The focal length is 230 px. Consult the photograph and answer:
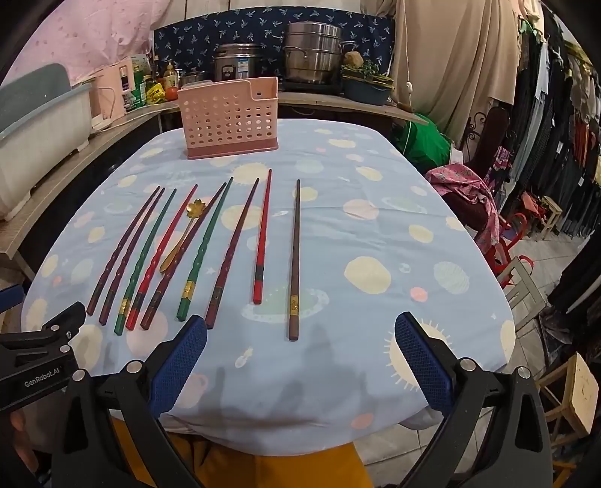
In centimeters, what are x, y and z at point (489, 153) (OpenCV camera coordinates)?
(113.5, -59.9, 97.2)

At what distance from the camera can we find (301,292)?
209 mm

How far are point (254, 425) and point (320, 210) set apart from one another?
247 millimetres

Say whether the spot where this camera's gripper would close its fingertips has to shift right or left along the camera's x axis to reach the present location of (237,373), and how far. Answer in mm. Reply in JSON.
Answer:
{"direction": "left", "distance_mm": 50}

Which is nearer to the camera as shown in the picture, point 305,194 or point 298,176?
point 305,194

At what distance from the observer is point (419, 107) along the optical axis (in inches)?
44.37

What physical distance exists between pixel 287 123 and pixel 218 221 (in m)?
0.441

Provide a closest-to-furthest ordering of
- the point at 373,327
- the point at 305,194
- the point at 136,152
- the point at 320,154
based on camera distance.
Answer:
the point at 373,327, the point at 305,194, the point at 320,154, the point at 136,152

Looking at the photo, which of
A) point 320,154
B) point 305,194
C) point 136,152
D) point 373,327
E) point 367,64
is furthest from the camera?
point 367,64

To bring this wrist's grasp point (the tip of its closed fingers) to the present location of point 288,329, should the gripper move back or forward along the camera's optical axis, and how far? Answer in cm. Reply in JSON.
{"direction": "forward", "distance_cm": 5.4}

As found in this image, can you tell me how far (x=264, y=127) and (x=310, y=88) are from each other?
699 mm

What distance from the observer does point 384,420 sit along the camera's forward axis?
135 millimetres

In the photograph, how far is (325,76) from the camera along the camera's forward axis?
844 mm

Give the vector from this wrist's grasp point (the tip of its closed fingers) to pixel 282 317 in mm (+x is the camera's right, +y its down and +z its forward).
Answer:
(-17, 18, 62)

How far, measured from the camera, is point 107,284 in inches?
7.62

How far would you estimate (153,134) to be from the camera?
0.689 m

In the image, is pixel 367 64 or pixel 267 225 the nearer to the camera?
pixel 267 225

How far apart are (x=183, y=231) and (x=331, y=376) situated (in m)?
0.229

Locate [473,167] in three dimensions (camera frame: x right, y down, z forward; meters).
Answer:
(1.074, -0.530, 1.100)

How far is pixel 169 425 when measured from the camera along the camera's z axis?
0.119 m

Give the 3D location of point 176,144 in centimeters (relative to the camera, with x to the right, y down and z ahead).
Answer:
(-30.6, -26.3, 46.6)

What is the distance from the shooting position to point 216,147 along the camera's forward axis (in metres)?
0.398

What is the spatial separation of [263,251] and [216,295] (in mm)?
68

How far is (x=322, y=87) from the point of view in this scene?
2.832 ft

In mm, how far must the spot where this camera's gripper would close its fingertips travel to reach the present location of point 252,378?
72

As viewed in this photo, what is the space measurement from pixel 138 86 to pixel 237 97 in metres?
0.797

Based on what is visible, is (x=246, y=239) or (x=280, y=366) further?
(x=246, y=239)
